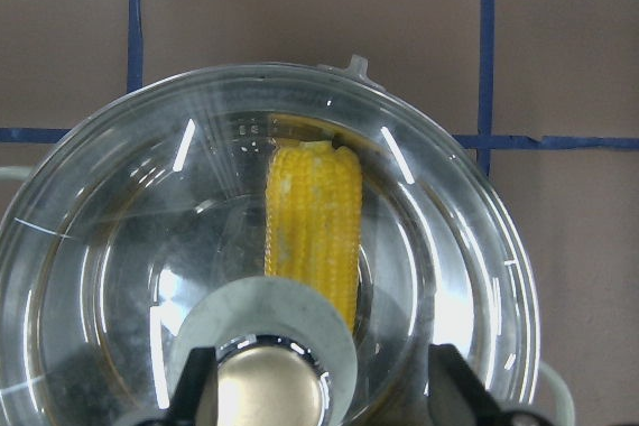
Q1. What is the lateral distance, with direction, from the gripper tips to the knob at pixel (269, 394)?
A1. Approximately 1.6cm to the left.

